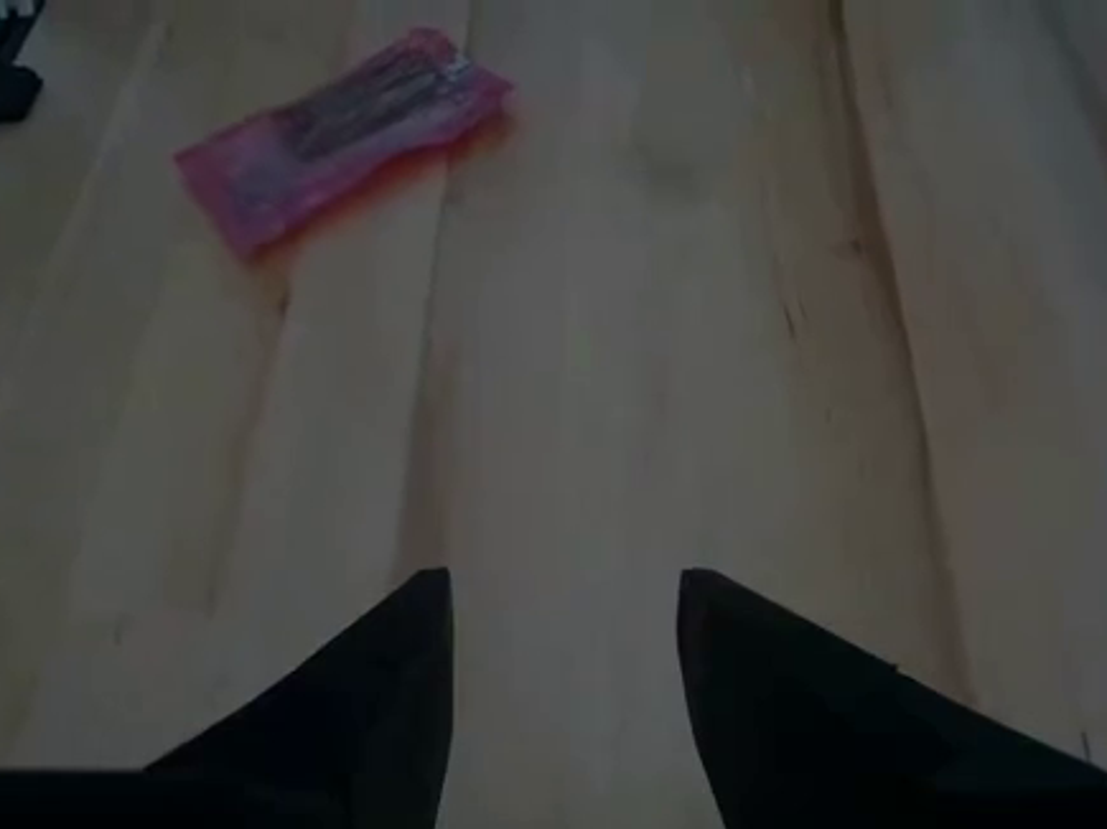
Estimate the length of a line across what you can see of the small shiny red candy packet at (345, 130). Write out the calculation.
True span ≈ 11.1 cm
Opposite edges: (204, 210), (470, 61)
Span in the image = √((470 - 204)² + (210 - 61)²) = 305 px
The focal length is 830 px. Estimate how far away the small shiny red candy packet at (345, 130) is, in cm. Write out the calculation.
Distance from the camera = focal length · true span / span in the image = 830 · 11.1 / 305 = 30.2 cm
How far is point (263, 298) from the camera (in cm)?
26.6
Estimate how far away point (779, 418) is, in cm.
22.3
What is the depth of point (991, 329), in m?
0.227
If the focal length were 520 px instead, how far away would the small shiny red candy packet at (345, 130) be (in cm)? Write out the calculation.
Distance from the camera = focal length · true span / span in the image = 520 · 11.1 / 305 = 18.9 cm
